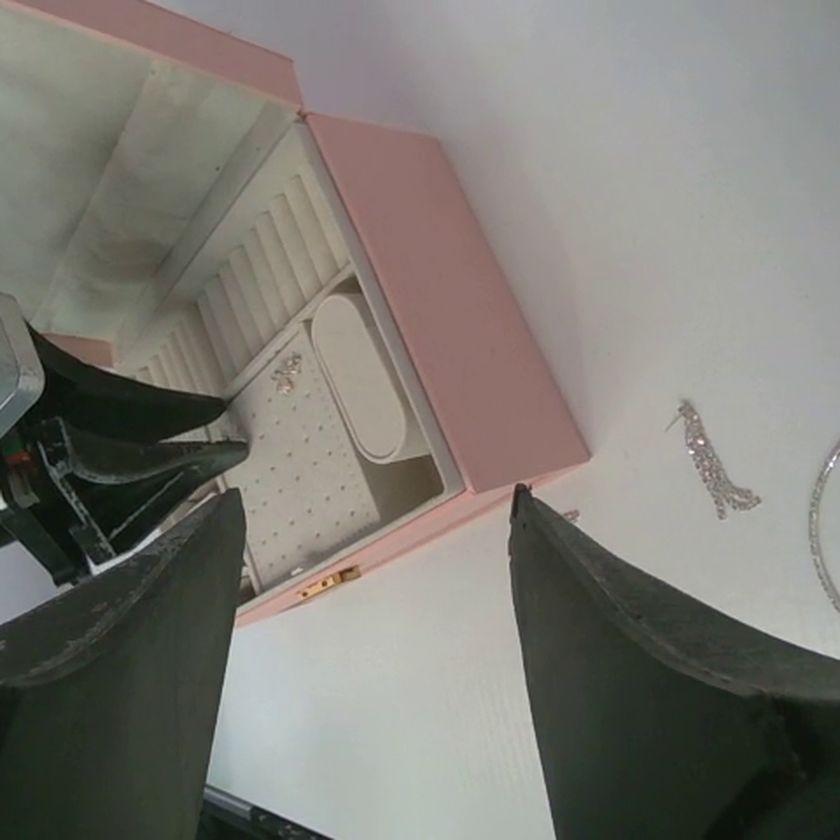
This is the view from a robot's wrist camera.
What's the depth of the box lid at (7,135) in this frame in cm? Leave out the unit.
30.7

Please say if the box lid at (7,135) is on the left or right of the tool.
left

